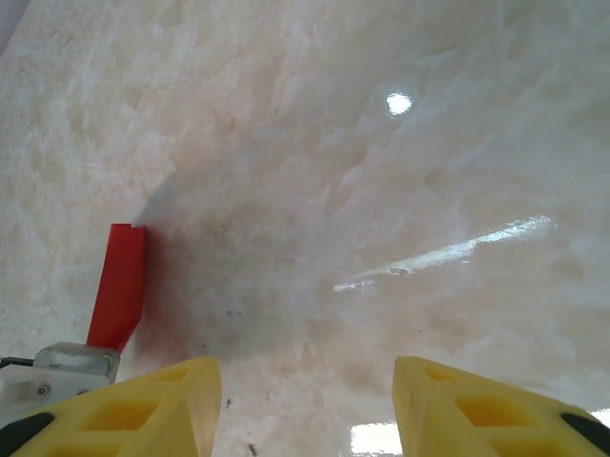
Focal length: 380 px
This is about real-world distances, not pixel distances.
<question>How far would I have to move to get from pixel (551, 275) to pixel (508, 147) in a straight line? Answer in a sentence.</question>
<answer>Between pixel (551, 275) and pixel (508, 147), the distance is 2.6 inches.</answer>
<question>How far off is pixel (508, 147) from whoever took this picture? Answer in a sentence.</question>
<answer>As far as I can tell, pixel (508, 147) is 7.3 inches from the camera.</answer>
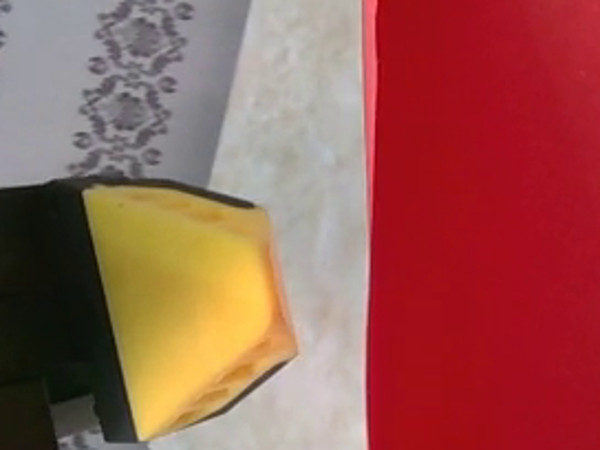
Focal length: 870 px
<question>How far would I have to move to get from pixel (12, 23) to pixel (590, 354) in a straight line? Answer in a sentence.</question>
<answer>Between pixel (12, 23) and pixel (590, 354), the distance is 26.1 inches.</answer>
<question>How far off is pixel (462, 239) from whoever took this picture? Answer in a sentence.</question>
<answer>As far as I can tell, pixel (462, 239) is 3.2 inches from the camera.</answer>
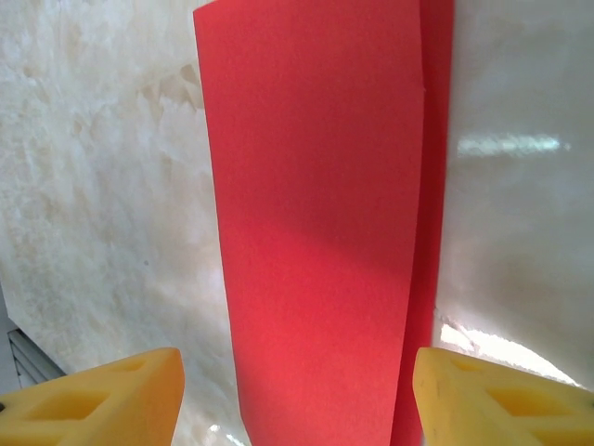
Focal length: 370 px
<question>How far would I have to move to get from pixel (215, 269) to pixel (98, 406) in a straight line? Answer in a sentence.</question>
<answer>Between pixel (215, 269) and pixel (98, 406), the distance is 4.7 inches.</answer>
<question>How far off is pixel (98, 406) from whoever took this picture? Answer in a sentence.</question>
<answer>As far as I can tell, pixel (98, 406) is 2.5 inches from the camera.</answer>
